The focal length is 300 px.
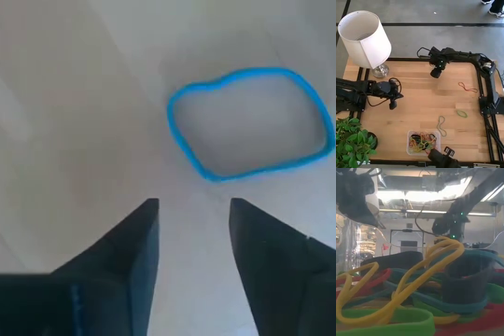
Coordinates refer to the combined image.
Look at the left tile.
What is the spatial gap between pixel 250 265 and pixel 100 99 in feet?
0.284

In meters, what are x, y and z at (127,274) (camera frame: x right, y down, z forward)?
(-0.009, 0.023, 0.065)

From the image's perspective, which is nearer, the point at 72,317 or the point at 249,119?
the point at 72,317

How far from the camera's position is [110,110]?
0.128 meters

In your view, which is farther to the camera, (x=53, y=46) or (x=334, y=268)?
(x=53, y=46)

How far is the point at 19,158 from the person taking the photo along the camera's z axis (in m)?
0.133

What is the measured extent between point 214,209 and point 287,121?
0.049 meters

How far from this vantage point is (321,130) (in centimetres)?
12.9

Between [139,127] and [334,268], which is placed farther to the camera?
[139,127]

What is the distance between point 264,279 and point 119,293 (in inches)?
1.52

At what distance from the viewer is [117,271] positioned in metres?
0.060

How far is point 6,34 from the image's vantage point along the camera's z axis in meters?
0.121

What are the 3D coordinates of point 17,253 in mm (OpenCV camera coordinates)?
(-73, 41, 144)

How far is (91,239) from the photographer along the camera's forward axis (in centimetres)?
14.1

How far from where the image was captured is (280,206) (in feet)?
0.448

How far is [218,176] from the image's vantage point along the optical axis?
134 millimetres

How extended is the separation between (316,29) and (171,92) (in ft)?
0.203
